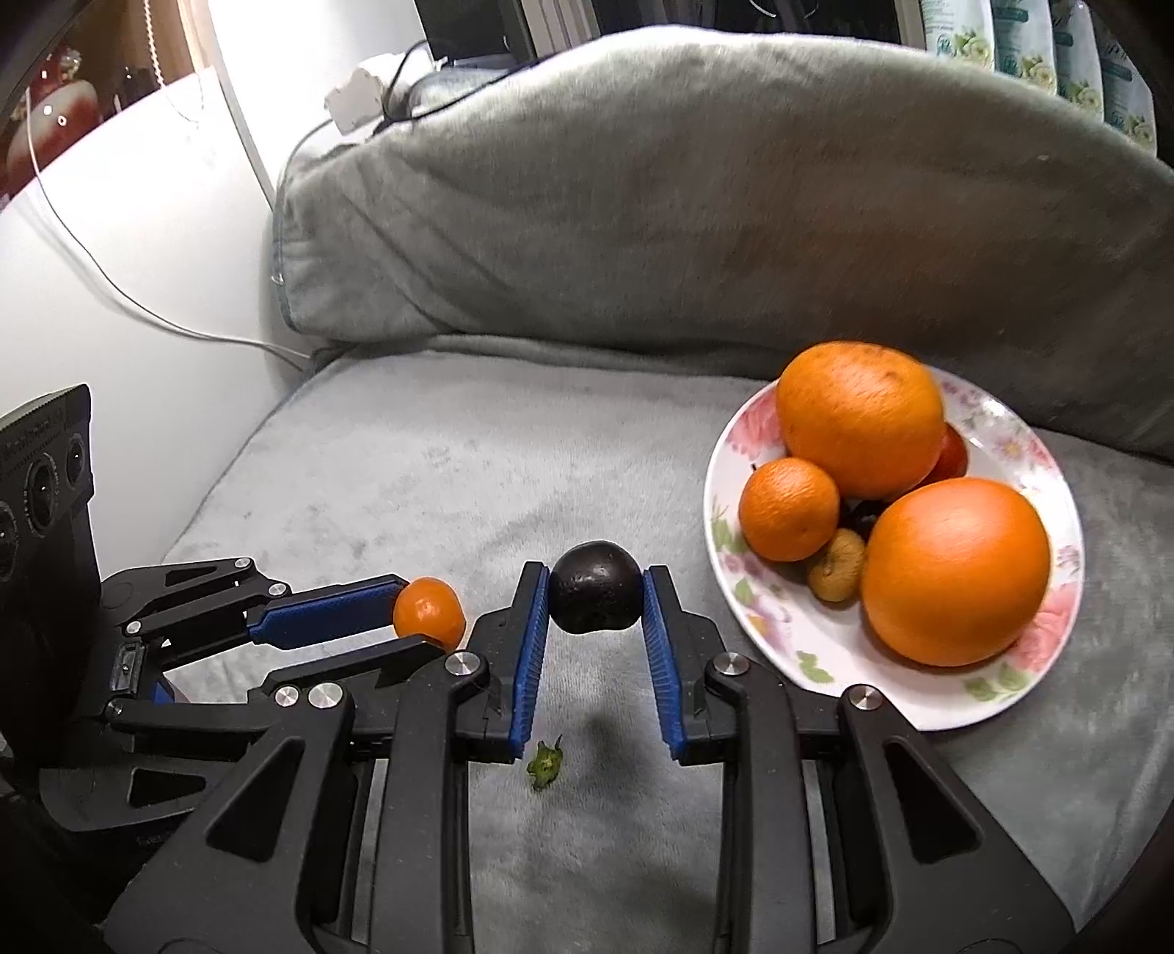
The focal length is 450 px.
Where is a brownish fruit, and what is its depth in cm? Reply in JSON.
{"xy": [837, 563], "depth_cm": 14.3}
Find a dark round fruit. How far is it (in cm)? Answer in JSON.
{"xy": [595, 588], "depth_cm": 11.3}
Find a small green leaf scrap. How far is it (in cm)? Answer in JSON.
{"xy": [545, 764], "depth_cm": 13.4}
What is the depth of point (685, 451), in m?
0.225
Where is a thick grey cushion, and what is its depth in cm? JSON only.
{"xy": [734, 213], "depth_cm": 17.9}
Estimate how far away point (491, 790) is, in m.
0.133
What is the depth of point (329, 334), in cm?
36.2
